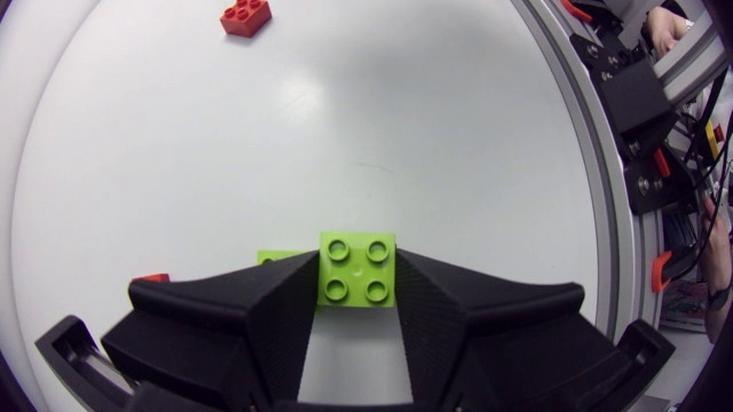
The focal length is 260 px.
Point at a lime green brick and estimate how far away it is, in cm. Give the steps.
Pixel: (357, 262)
Edges: (356, 306), (357, 232)
Size in pixels = √((357 − 356)² + (306 − 232)²) = 74 px
Physical size ≈ 3.3 cm
Depth = focal length × physical size ÷ size in pixels = 260 × 3.3 ÷ 74 = 11.6 cm
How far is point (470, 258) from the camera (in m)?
0.133
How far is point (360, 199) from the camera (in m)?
0.142
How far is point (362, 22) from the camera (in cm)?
18.0
